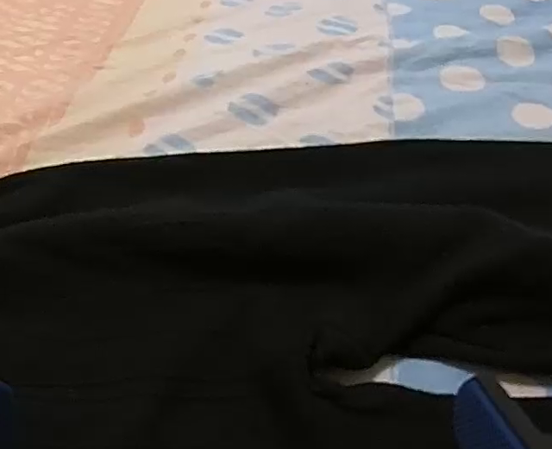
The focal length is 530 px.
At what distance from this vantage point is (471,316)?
20.5 cm

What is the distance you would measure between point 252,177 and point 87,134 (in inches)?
4.94

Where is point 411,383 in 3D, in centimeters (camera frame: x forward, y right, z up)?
(19.6, 5.4, -6.2)

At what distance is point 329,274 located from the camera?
0.222 meters

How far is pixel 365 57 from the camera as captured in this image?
0.353m

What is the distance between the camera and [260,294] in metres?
0.221

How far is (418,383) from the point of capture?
19.6 cm

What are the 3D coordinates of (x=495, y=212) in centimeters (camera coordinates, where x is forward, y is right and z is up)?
(24.8, 10.9, 0.6)

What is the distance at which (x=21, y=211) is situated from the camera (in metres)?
0.268

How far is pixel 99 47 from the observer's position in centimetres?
41.1

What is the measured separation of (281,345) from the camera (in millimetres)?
204

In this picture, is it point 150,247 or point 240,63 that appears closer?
point 150,247

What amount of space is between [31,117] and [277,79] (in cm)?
17.7

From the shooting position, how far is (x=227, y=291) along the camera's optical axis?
0.224 meters

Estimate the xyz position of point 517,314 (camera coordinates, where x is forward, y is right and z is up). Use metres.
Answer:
(0.203, 0.102, -0.037)

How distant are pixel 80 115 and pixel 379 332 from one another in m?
0.251

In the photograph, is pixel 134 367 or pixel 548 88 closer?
pixel 134 367

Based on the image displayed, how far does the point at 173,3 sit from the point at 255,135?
0.747ft

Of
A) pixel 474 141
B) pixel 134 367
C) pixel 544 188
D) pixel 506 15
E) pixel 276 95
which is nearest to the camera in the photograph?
pixel 134 367

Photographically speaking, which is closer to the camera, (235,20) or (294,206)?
(294,206)

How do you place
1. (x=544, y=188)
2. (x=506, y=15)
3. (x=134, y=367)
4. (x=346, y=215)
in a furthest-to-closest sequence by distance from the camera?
(x=506, y=15)
(x=544, y=188)
(x=346, y=215)
(x=134, y=367)

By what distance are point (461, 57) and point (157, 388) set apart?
0.966ft
